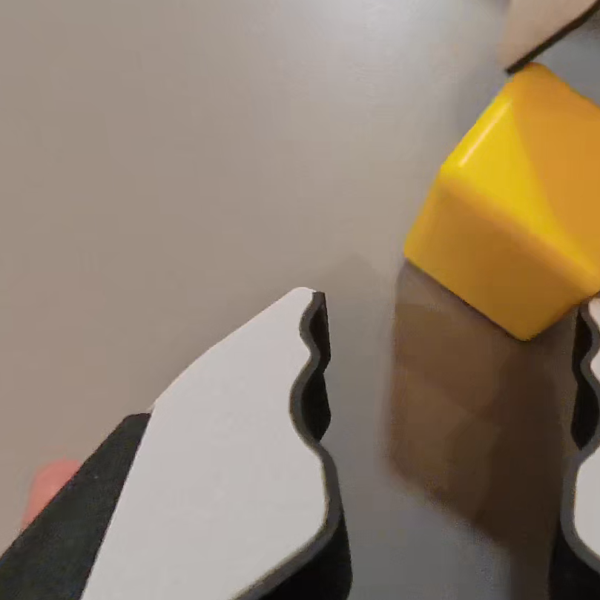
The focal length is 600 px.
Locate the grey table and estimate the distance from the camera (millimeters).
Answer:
(58,91), 171 millimeters

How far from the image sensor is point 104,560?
7.6 cm

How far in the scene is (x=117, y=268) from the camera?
15.7 cm

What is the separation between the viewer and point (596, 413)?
0.276ft

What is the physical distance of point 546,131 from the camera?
122 mm

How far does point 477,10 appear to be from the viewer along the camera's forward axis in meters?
0.185

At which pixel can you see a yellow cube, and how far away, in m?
(535,199), 0.117 m

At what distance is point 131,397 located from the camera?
14.7 centimetres

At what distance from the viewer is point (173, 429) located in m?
0.095
